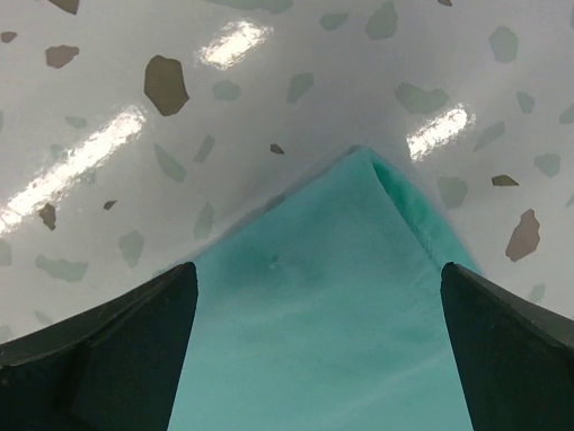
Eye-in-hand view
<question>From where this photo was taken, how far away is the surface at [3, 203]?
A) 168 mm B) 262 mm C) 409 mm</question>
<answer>A) 168 mm</answer>
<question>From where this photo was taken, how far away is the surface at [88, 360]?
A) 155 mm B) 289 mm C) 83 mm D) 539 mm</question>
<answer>C) 83 mm</answer>
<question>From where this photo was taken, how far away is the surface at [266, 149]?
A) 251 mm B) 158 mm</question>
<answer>B) 158 mm</answer>
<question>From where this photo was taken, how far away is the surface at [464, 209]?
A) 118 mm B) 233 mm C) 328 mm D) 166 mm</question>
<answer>D) 166 mm</answer>
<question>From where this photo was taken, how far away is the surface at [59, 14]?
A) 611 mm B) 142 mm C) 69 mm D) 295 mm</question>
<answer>B) 142 mm</answer>
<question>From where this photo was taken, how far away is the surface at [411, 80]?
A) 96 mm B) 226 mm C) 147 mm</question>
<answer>C) 147 mm</answer>
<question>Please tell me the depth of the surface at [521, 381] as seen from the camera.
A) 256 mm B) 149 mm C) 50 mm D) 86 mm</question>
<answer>D) 86 mm</answer>
